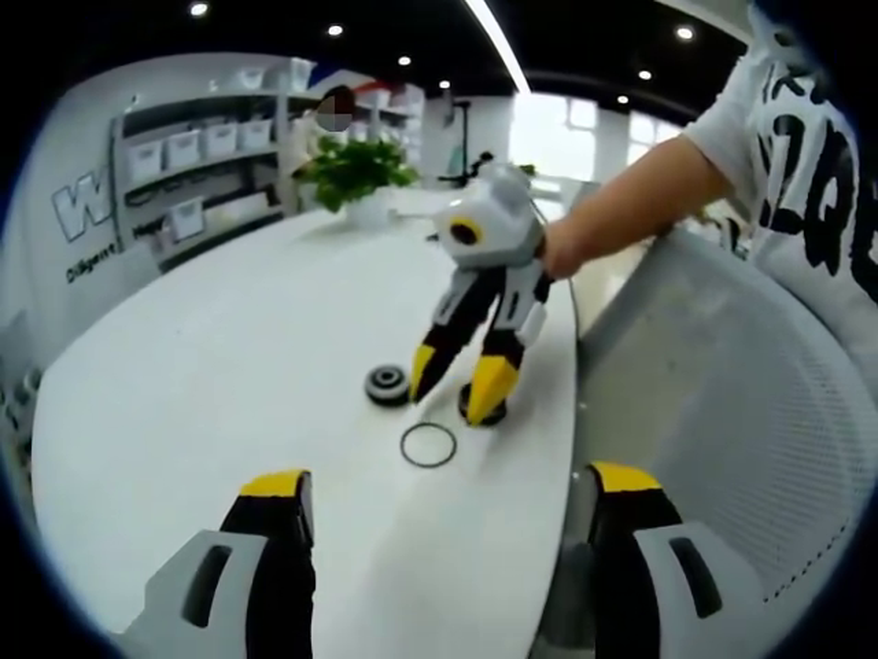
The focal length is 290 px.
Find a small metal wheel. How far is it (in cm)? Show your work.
Position in the image: (386, 380)
Edges: (386, 365), (386, 407)
Size in pixels = 407 - 365 = 42 px
Actual size ≈ 3.8 cm
Distance = focal length × actual size / size in pixels = 290 × 3.8 / 42 = 26.2 cm
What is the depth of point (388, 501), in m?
0.18
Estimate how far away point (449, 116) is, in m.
1.83
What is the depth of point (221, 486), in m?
0.16
